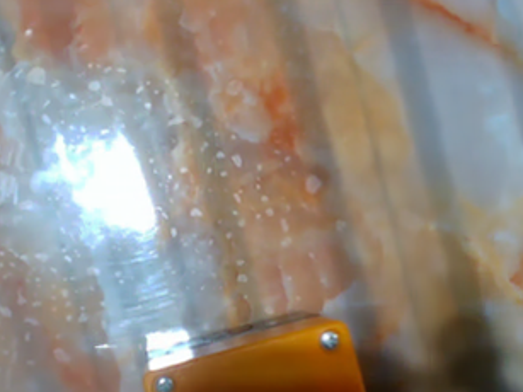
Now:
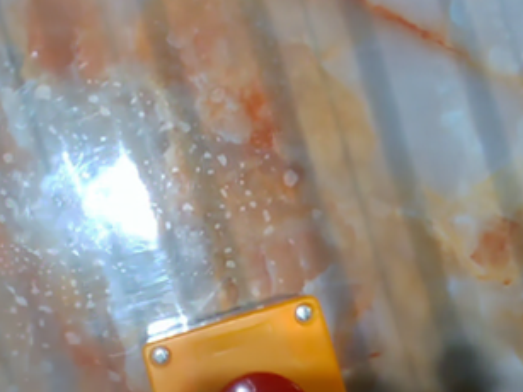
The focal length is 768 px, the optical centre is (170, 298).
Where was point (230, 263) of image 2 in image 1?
[242, 277]
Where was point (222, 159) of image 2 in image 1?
[236, 159]
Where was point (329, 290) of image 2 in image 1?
[352, 311]
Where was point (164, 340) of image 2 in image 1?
[168, 367]
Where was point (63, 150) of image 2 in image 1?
[58, 143]
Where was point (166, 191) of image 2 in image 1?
[172, 194]
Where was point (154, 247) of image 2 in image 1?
[156, 256]
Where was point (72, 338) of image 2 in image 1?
[61, 355]
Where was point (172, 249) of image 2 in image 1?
[178, 259]
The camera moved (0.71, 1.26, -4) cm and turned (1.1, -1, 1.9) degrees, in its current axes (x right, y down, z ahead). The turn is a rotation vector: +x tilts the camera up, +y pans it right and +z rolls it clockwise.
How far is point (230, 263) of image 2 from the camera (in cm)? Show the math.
Match in image 1: (242, 277)
Lens distortion: small
Corrected for the turn = (242, 277) rotated by (-1.1, 1, -1.9) degrees = (255, 289)
Parallax in y = 289 − 263 = 26 px
Pixels from centre = 289 − 298 = -9 px
Depth = (focal length × move down − pixels from centre × move ahead) / parallax = (768 × 1.26 − (-9) × (-4)) / 26 = (967.68 − 36) / 26 = 931.68 / 26 = 35.8 cm
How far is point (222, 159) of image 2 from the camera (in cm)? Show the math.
Match in image 1: (236, 159)
Lens distortion: small
Corrected for the turn = (236, 159) rotated by (-1.1, 1, -1.9) degrees = (245, 172)
Parallax in x = 245 − 222 = 23 px
Pixels from centre = 245 − 170 = 75 px
Depth = (focal length × move right − pixels from centre × move ahead) / parallax = (768 × 0.71 − 75 × (-4)) / 23 = (545.28 − (-300)) / 23 = 845.28 / 23 = 36.8 cm
